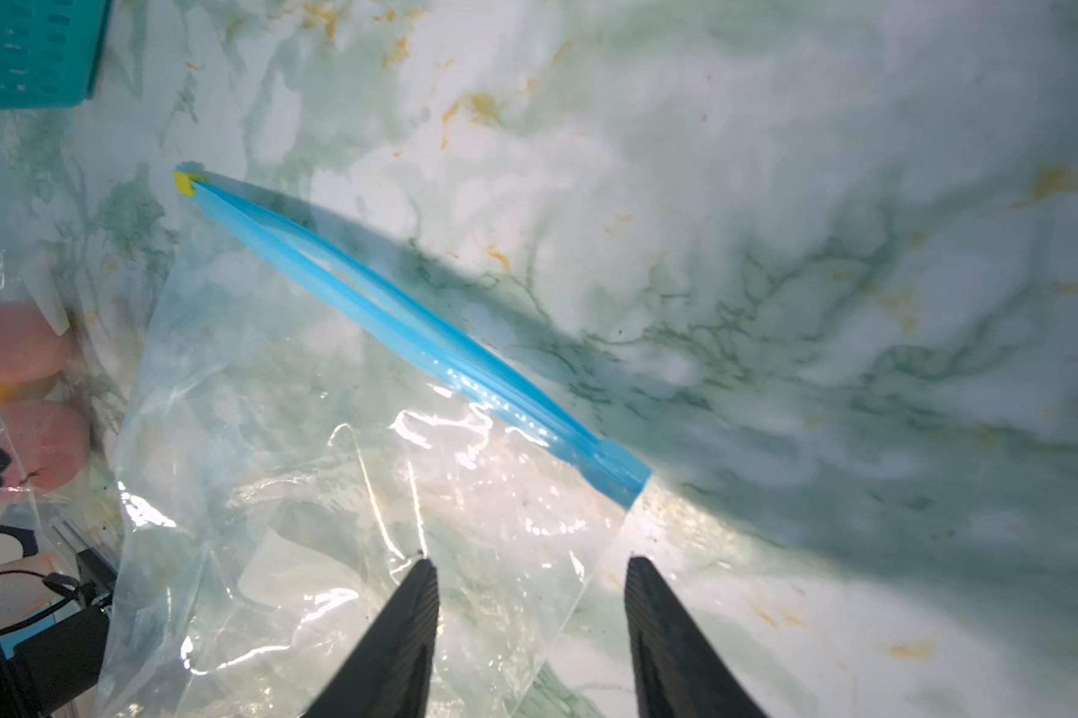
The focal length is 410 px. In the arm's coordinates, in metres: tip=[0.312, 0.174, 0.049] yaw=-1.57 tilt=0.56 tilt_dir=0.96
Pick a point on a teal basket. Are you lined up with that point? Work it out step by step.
Teal basket: at (43, 60)
Going straight down, the gripper lands at: (580, 500)
Gap right in the image ≈ -0.300 m
Gap up in the image ≈ 0.173 m
Image right, in the arm's axes = (cos(yaw), sin(yaw)) = (cos(-1.57), sin(-1.57)) = (0.001, -1.000)
Image up, in the arm's axes = (-sin(yaw), cos(yaw)) = (1.000, 0.001)
Move = gap right × image right + gap up × image up = -0.300 × (0.001, -1.000) + 0.173 × (1.000, 0.001) = (0.173, 0.300) m
Target = tip + move = (0.312, 0.174) + (0.173, 0.300) = (0.485, 0.474) m
Length of the move = √(0.173² + 0.300²) = 0.346 m
Lined up (within 0.02 m)? 0.346 ≥ 0.02, so no
